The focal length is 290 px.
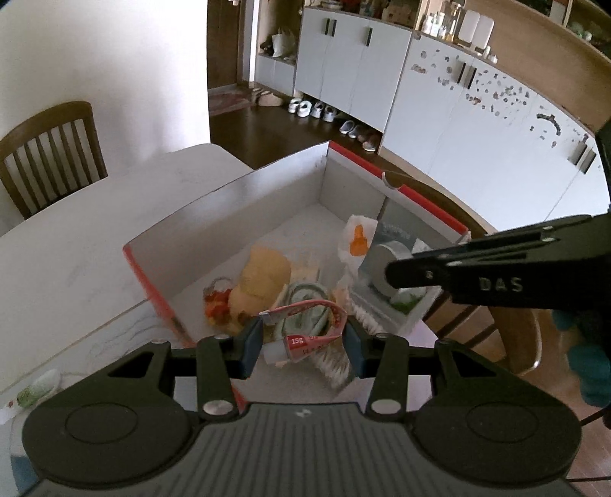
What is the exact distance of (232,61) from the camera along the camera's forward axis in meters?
2.432

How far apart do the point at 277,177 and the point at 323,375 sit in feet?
0.732

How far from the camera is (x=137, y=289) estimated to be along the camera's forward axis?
0.299 m

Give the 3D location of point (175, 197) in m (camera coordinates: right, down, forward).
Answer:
(-0.201, -0.079, 0.405)

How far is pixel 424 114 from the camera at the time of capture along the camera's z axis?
1.543 metres

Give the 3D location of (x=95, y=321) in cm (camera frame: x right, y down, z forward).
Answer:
(-24.7, 8.5, 26.0)

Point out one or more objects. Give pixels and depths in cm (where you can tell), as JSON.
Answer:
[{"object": "grey packet", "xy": [397, 233], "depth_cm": 28.7}, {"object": "tan plush toy", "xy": [264, 279], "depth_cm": 24.7}, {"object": "coiled grey-green cord", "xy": [307, 323]}, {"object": "wooden chair", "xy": [49, 149]}, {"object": "white desk", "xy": [76, 237], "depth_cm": 33.0}, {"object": "round silver tin", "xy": [378, 268]}]

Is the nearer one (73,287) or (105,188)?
(73,287)

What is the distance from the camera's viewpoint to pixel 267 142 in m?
1.954

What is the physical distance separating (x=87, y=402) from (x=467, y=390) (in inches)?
3.87

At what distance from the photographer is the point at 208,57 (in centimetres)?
222.8

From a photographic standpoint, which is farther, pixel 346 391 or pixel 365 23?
pixel 365 23

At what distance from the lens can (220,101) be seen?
92.55 inches

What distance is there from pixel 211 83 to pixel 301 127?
1.220 metres

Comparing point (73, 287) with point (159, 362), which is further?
point (73, 287)

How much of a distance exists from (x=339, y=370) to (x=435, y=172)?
1.778m

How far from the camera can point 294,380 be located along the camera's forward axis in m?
0.257

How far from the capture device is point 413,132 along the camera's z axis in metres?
1.677
